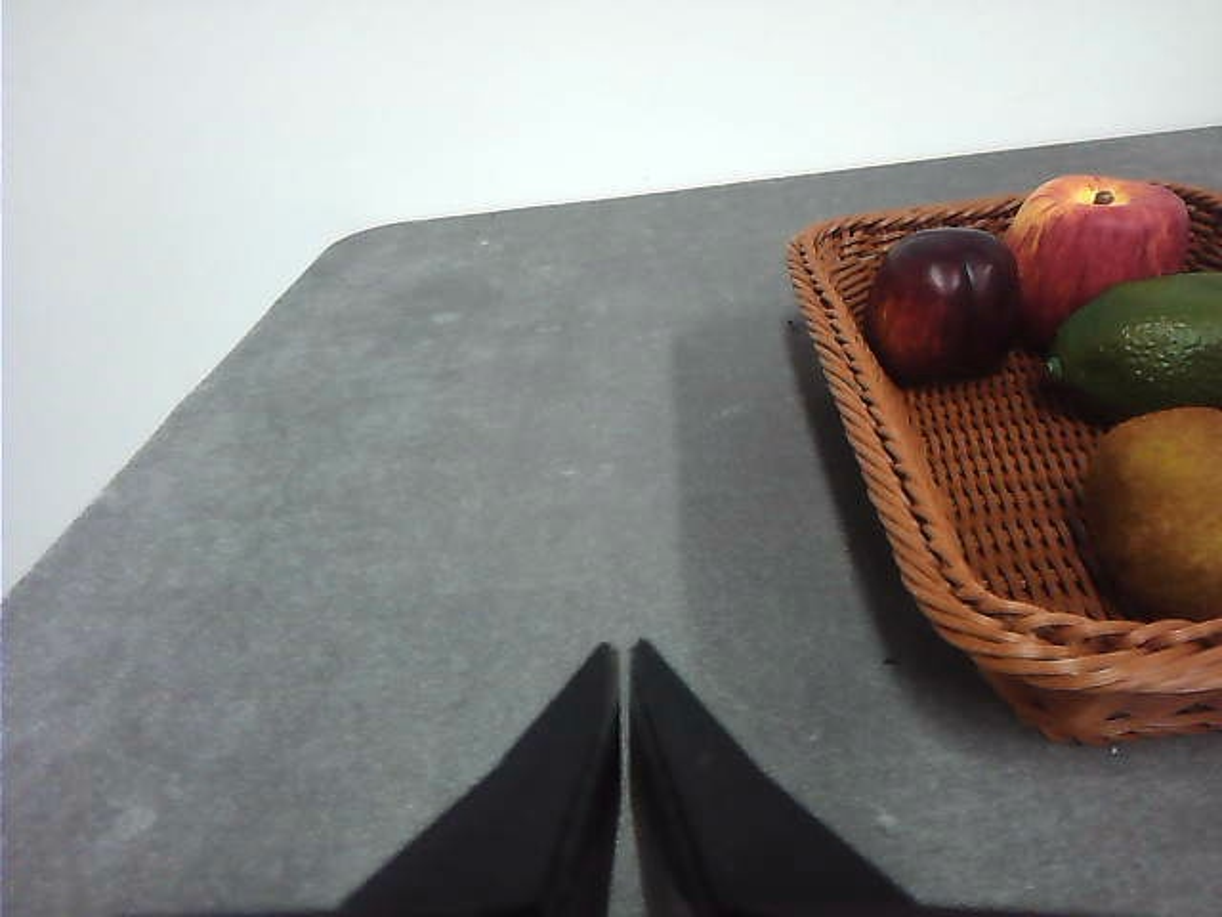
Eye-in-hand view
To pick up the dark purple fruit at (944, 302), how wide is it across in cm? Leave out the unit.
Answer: 6.0
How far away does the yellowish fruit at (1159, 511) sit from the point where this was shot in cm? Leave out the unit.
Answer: 23.6
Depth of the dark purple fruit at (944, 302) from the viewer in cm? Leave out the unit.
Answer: 34.6
